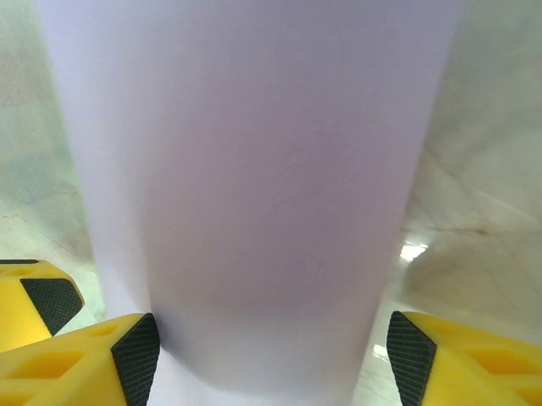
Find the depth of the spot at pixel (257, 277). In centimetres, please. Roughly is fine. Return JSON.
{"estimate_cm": 8}
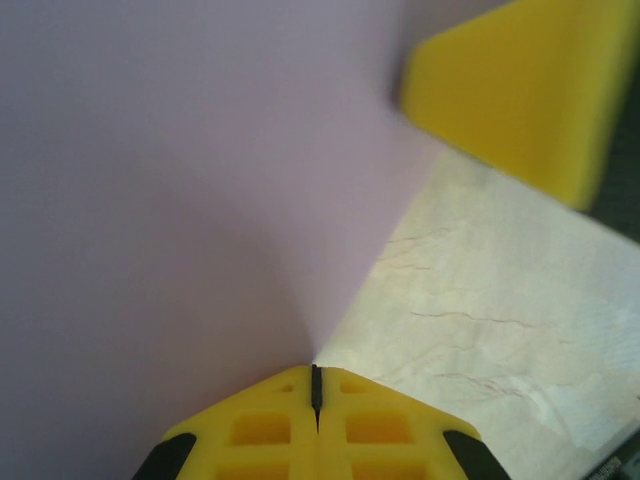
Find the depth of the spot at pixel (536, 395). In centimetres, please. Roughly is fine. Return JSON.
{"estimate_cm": 19}
